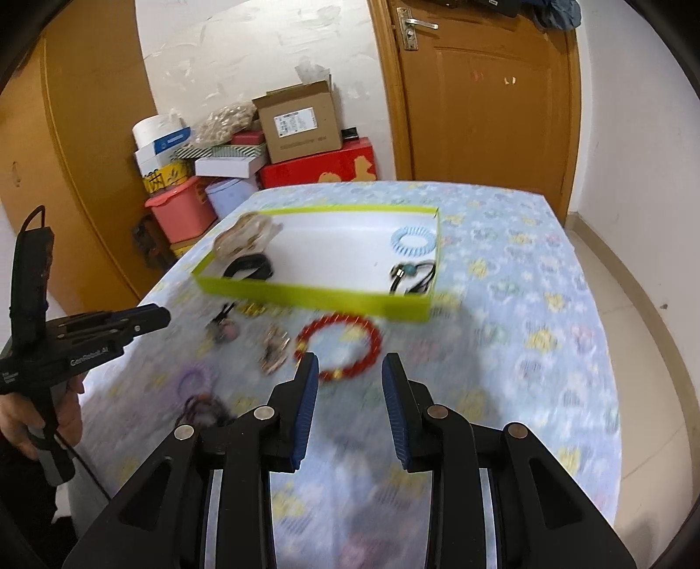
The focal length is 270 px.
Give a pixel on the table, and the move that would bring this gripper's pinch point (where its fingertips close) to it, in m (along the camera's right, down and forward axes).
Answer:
(547, 307), offset (0.188, -0.024, 0.076)

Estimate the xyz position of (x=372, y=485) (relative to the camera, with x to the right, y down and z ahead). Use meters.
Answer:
(0.015, 0.120, 0.137)

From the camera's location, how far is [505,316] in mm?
210

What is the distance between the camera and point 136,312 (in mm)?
180

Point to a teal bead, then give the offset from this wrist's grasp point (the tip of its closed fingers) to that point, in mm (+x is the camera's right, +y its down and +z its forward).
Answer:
(408,268), offset (55, -60, 120)

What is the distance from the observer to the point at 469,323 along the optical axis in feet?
0.703

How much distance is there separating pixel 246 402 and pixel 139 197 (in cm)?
97.7

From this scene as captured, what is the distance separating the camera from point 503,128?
2.585ft

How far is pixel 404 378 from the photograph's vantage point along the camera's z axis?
3.82 inches

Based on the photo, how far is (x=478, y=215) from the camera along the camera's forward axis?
0.335 meters

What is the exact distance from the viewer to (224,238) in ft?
1.017

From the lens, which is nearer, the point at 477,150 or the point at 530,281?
the point at 530,281

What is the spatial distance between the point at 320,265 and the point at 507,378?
225 mm

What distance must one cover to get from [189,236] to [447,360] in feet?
3.225

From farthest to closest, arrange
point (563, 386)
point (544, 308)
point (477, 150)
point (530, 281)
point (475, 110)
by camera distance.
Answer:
1. point (477, 150)
2. point (475, 110)
3. point (530, 281)
4. point (544, 308)
5. point (563, 386)

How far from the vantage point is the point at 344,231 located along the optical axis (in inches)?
13.78

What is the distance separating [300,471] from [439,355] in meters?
0.134

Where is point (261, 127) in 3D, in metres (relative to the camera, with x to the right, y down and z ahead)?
(-0.291, -0.555, 0.741)

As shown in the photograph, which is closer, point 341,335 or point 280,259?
point 341,335
